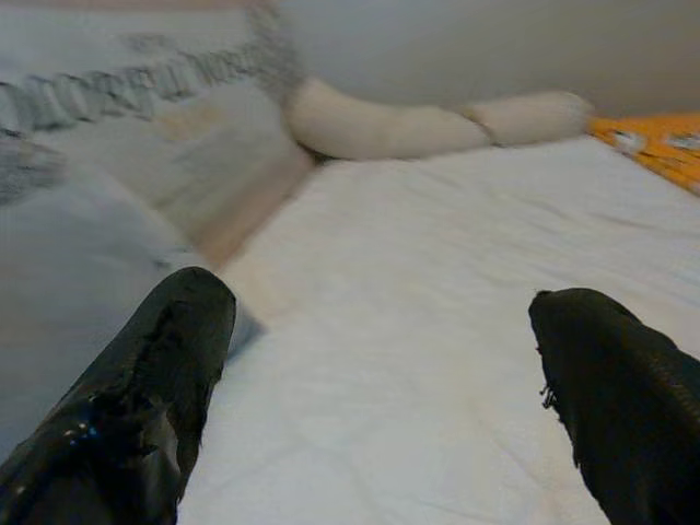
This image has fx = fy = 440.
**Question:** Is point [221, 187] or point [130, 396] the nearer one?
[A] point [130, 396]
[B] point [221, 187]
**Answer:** A

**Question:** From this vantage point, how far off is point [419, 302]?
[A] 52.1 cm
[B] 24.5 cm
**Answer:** A

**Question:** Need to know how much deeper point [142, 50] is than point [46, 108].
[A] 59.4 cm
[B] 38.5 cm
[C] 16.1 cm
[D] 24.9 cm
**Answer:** C

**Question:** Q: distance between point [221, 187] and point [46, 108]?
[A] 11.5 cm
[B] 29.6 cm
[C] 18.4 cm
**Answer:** B

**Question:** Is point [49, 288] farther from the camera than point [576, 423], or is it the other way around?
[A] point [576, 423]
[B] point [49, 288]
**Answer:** B

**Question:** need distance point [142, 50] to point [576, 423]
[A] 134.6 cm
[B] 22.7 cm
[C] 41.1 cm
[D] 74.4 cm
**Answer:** D

